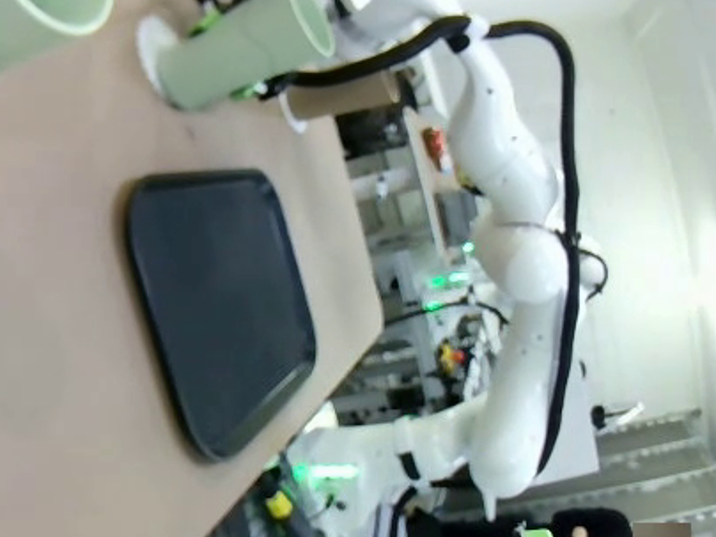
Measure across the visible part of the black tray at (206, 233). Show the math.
Physical size ≈ 26.5 cm
Opposite edges: (187, 173), (262, 429)
Apparent size = √((262 - 187)² + (429 - 173)²) = 267 px
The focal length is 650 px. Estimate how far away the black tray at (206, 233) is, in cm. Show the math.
Depth = focal length × physical size / apparent size = 650 × 26.5 / 267 = 64.5 cm
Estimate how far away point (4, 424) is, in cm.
36.4
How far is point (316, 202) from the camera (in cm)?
97.3
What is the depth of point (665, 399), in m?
4.53
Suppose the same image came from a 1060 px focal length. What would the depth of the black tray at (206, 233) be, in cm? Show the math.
Depth = focal length × physical size / apparent size = 1060 × 26.5 / 267 = 105.2 cm
